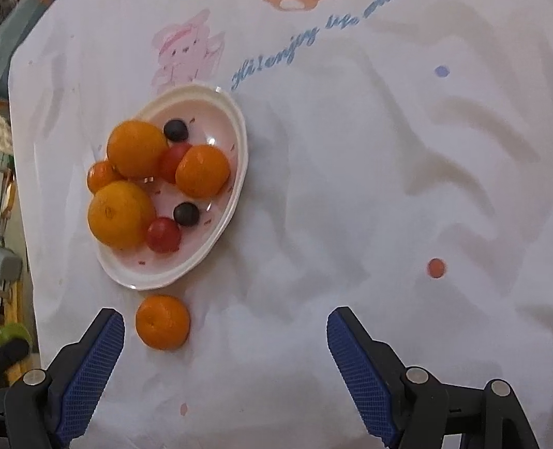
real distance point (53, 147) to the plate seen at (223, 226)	358 mm
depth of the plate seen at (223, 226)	216 mm
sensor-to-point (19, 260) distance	1457 mm
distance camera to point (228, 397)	195 mm
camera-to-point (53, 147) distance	383 mm
